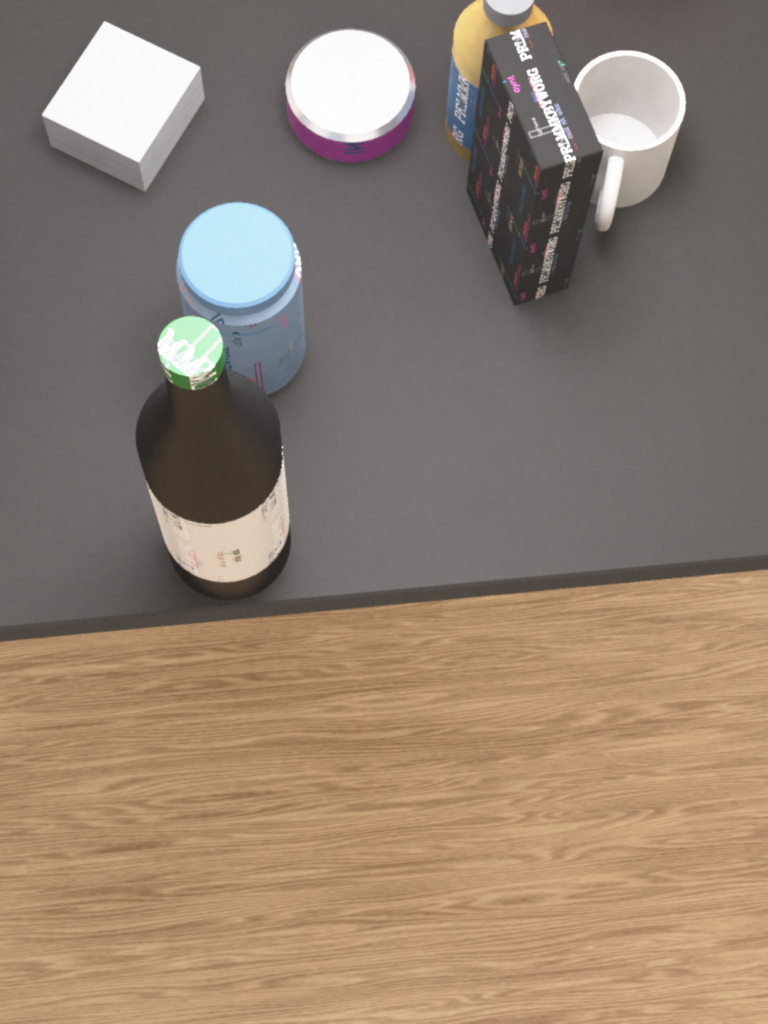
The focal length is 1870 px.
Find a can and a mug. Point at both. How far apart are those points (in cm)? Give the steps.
Can: at (350, 95), depth ≈ 121.5 cm
Mug: at (630, 116), depth ≈ 124.9 cm
Offset across the image ≈ 18.7 cm
Depth offset = 124.9 - 121.5 = 3.4 cm
Total distance = √(offset across the image² + depth offset²) = √(18.7² + 3.4²) = 19.0 cm
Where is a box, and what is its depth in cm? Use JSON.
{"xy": [531, 162], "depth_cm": 105.1}
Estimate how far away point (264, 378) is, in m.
1.153
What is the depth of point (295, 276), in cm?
108.1
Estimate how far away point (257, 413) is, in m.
0.955
